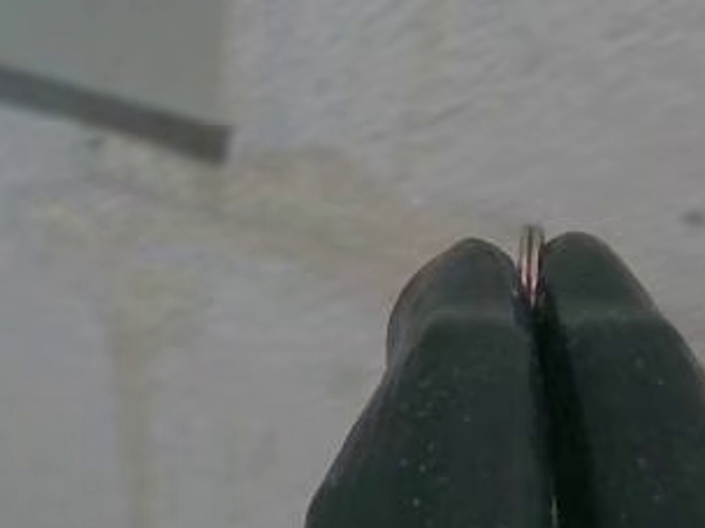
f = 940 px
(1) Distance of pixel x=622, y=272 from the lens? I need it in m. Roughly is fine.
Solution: I'd estimate 0.09 m.
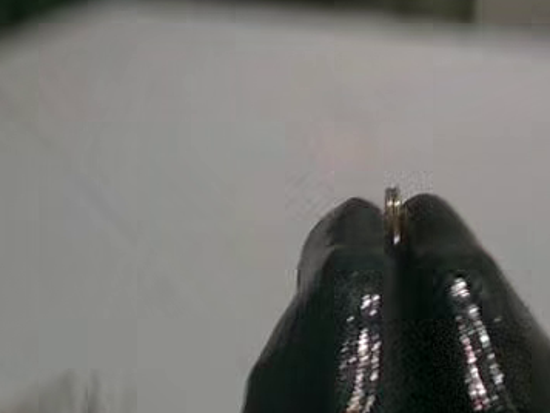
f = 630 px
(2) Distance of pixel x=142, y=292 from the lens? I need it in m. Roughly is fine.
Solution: I'd estimate 0.30 m.
